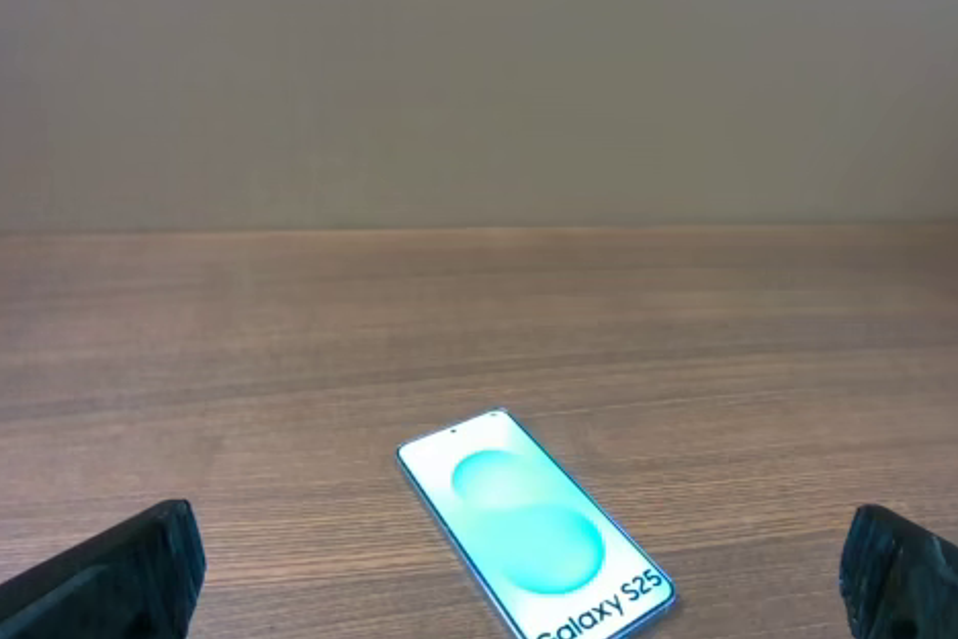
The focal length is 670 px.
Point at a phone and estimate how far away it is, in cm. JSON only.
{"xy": [576, 586], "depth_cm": 28.1}
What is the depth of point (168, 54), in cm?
50.3
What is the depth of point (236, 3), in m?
0.494
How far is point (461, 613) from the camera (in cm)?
27.1
